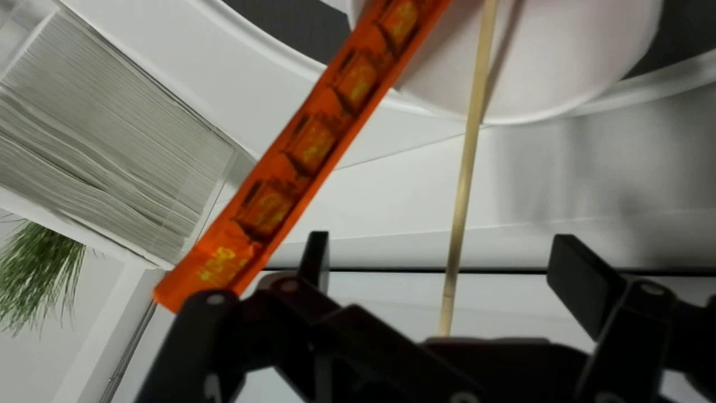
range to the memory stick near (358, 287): no memory stick visible
orange-red stick pixel: (310, 145)
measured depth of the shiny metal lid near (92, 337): not in the image
